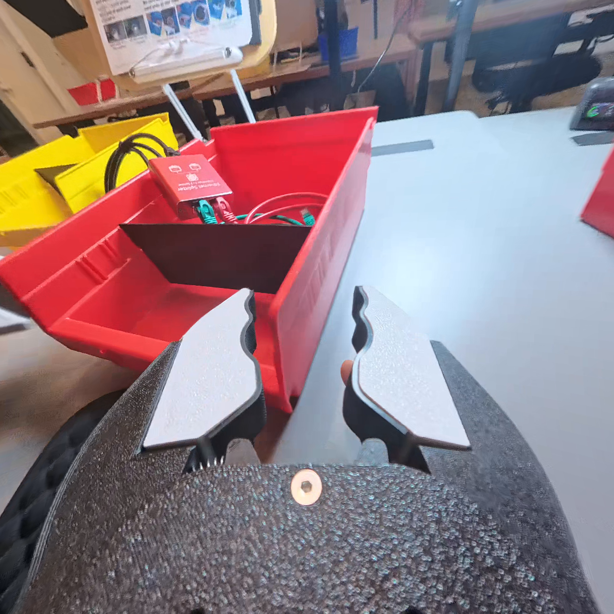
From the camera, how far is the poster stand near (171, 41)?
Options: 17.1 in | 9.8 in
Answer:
17.1 in
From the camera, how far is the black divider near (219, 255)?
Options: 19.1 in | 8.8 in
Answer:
8.8 in
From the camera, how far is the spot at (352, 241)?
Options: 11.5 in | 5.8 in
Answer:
11.5 in
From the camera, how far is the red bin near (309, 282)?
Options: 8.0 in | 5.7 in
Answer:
5.7 in
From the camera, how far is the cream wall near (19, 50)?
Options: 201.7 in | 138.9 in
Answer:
138.9 in
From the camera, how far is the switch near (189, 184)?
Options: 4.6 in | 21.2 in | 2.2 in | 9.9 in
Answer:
9.9 in
